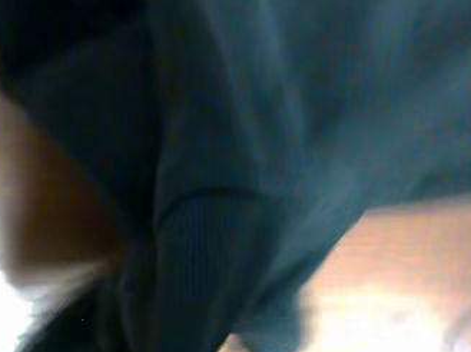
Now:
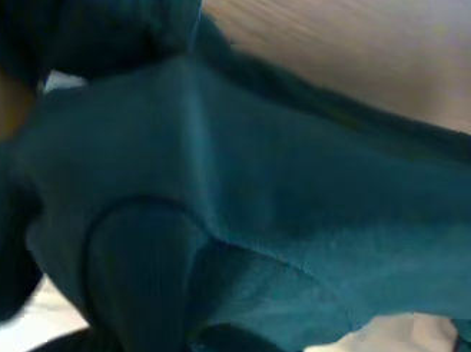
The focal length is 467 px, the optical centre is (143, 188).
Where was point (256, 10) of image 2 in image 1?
out of view
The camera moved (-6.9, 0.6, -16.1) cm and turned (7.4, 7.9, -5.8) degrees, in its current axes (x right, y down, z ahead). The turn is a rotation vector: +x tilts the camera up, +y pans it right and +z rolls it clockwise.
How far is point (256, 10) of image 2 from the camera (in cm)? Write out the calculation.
Match in image 1: out of view, so can't triangulate
Depth ~ 39.0 cm
